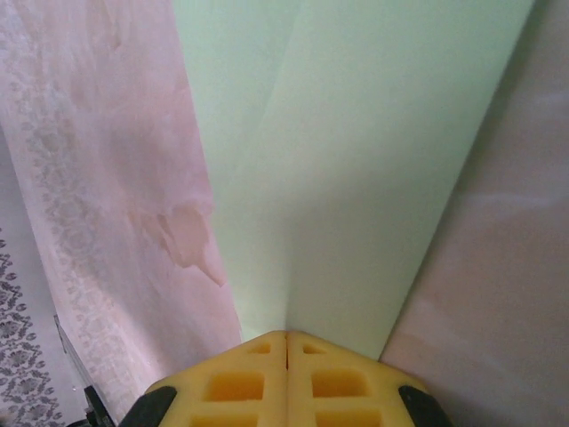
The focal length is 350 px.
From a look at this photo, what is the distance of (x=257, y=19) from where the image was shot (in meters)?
0.07

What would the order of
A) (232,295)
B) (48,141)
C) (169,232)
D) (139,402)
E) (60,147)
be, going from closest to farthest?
(139,402)
(232,295)
(169,232)
(60,147)
(48,141)

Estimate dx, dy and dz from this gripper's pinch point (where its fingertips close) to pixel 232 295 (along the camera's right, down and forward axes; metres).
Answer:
(-0.017, -0.010, 0.018)

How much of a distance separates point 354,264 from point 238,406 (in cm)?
3.3

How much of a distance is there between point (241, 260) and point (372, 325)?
0.04 m

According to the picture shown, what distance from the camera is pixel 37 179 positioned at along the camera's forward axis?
357mm

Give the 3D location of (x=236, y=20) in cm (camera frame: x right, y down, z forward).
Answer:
(-1.1, -4.4, 7.7)

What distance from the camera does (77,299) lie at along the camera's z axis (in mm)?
362

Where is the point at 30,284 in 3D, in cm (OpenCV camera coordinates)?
(-43.5, 11.4, 59.2)

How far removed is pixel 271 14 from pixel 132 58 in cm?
7.4

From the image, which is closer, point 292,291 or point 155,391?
point 155,391

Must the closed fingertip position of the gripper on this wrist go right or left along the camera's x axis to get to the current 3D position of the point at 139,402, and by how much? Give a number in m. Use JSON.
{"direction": "left", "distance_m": 0.026}

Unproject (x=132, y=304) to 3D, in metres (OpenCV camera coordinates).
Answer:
(-0.090, 0.051, 0.205)

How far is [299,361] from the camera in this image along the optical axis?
7.3cm

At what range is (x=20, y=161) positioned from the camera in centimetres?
42.3

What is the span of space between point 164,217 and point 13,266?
1.961ft

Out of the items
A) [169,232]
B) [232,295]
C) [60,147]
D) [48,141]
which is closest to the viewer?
[232,295]

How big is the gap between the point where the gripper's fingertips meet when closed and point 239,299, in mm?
23

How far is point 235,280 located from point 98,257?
0.17 m

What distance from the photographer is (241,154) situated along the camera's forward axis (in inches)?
3.50

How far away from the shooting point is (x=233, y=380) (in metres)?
0.07

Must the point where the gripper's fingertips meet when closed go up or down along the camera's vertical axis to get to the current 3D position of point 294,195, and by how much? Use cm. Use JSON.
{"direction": "up", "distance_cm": 4.0}

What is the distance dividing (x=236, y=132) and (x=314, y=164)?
27 mm

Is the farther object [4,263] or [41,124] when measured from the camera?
[4,263]

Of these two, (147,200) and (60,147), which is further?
(60,147)

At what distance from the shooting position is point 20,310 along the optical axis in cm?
59.1

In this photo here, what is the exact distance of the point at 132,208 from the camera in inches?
6.34
